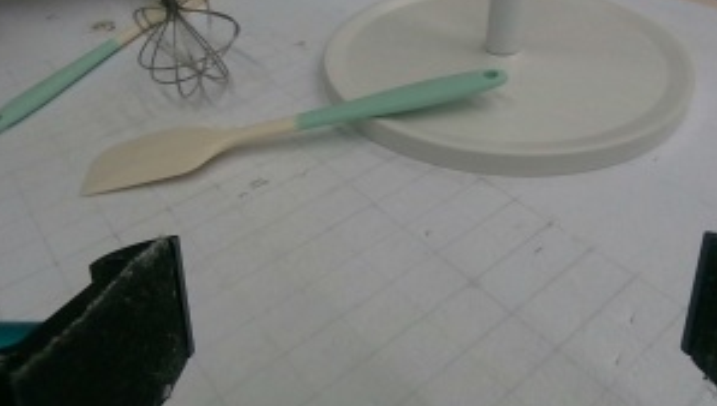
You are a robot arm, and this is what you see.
Which would the camera see as farther away: the surface at [277, 85] or the surface at [63, 335]?
the surface at [277, 85]
What's the camera depth reading for the surface at [626, 66], in meters?
0.281 meters
Distance between the surface at [63, 335] and the surface at [549, 82] please
Use meters.
0.263 meters
Which would the camera see as farther away: the surface at [232, 349] or the surface at [273, 118]?
the surface at [273, 118]
Is distance camera to the surface at [554, 87] smaller than 0.2 meters? (yes/no)
no
Tell me how far into the scene the surface at [549, 82] sits, measured from the camera. Use meters.
0.274 meters
How far is it from the surface at [626, 66] over to the surface at [554, 87], in meters?
0.048 meters
